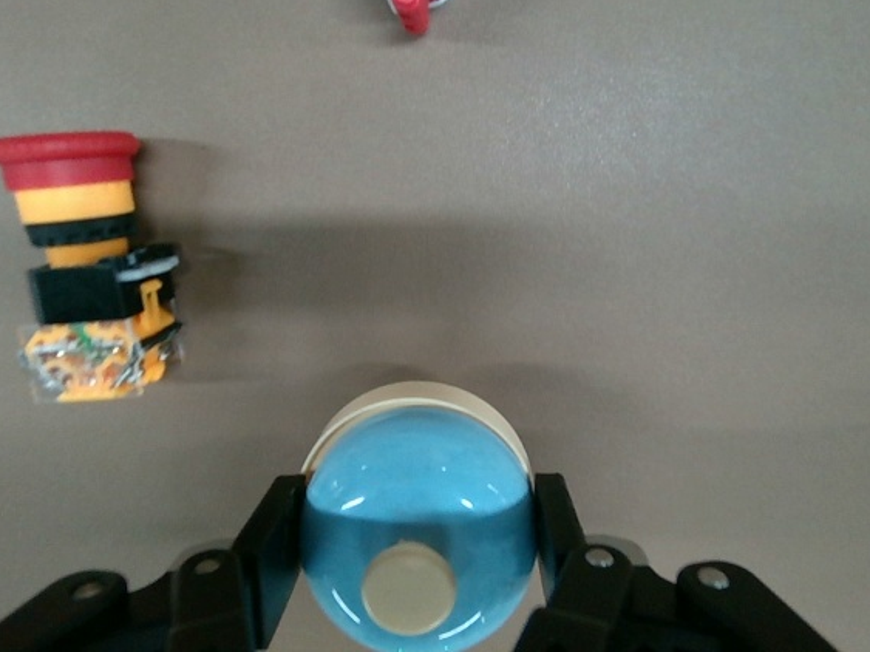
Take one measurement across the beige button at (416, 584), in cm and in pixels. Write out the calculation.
Actual size ≈ 1.8 cm
Edges: (368, 609), (450, 568)
Size in the image = √((450 − 368)² + (609 − 568)²) = 92 px
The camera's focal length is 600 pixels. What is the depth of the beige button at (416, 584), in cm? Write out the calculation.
Distance from the camera = focal length × actual size ÷ size in the image = 600 × 1.8 ÷ 92 = 11.7 cm
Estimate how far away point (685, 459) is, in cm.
19.9
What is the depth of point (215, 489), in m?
0.206
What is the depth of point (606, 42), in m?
0.181
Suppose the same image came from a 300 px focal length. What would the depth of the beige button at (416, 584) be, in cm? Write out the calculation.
Distance from the camera = focal length × actual size ÷ size in the image = 300 × 1.8 ÷ 92 = 5.9 cm
